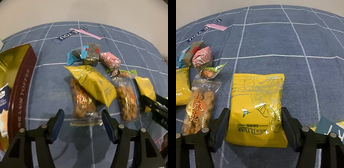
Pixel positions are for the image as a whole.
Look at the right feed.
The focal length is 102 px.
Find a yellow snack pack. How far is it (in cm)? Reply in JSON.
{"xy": [256, 103], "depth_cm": 11.3}
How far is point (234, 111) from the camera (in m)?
0.11
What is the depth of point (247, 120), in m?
0.11
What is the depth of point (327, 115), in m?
0.11
